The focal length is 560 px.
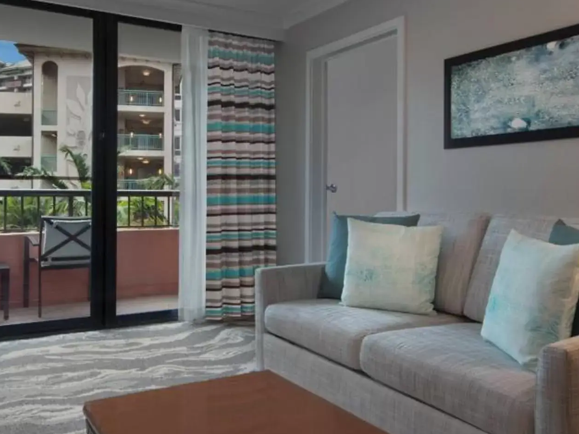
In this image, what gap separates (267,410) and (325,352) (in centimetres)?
88

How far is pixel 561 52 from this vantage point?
2564 mm

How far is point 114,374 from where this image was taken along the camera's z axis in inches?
120

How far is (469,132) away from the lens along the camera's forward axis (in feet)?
9.92

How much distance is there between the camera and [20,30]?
4.05 meters

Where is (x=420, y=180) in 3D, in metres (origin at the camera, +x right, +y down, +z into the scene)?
(0.77, -0.23, 3.36)

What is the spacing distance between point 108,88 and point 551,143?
9.51 feet

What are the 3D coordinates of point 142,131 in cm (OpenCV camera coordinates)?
(-120, -71, 444)

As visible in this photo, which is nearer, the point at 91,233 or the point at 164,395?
the point at 164,395

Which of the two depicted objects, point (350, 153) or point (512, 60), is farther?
point (350, 153)

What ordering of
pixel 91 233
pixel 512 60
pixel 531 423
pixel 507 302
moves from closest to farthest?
1. pixel 531 423
2. pixel 507 302
3. pixel 512 60
4. pixel 91 233

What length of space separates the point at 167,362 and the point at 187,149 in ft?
5.53

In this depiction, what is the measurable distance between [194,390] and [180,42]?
136 inches

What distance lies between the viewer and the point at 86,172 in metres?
4.24

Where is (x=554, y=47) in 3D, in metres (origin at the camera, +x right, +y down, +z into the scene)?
(1.21, -0.79, 2.59)

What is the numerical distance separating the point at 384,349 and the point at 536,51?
5.33 feet

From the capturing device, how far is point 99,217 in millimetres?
3961

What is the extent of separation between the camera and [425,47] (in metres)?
3.28

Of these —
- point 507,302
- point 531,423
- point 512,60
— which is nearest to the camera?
point 531,423

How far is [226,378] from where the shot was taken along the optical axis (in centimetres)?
176

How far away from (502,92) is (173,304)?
322 cm

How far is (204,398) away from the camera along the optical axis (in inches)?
63.3

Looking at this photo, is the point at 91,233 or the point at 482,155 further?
the point at 91,233
